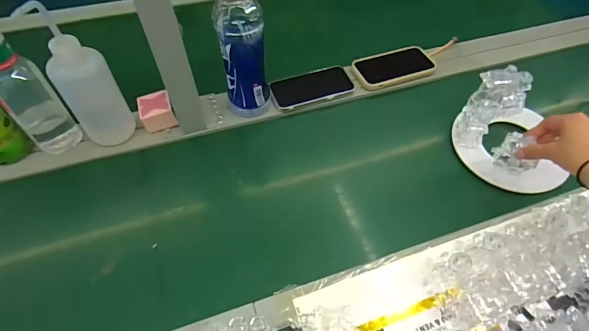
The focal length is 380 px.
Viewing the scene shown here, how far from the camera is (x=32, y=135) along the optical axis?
0.574m

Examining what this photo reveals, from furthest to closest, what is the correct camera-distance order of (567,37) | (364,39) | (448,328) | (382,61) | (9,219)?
1. (364,39)
2. (567,37)
3. (382,61)
4. (9,219)
5. (448,328)

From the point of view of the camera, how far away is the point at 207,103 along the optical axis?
67.3 centimetres

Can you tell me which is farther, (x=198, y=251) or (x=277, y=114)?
(x=277, y=114)

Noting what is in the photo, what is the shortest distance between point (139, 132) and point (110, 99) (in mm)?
71

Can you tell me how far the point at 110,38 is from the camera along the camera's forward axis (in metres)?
0.732

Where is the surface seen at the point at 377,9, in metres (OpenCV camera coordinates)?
(0.273, -0.501, 1.236)

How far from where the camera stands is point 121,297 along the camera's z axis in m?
0.487

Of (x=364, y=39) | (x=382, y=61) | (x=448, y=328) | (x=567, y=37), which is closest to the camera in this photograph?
(x=448, y=328)

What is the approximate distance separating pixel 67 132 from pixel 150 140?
0.118 m

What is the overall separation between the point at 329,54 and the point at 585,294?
3.364ft

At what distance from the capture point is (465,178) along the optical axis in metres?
0.615

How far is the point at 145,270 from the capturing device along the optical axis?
1.647 ft

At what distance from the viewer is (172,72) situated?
1.802 ft

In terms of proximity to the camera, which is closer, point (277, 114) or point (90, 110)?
point (90, 110)

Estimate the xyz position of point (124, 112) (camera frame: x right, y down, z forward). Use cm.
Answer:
(-26.0, -7.9, 60.7)

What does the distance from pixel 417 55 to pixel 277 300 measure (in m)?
0.535

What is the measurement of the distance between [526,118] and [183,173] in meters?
0.602

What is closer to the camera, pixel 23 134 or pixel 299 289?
pixel 299 289

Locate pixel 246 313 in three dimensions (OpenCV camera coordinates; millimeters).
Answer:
(-57, 181, 450)

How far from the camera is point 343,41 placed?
50.22 inches

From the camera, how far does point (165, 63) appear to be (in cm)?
53.8

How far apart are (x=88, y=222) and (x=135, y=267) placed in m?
0.162
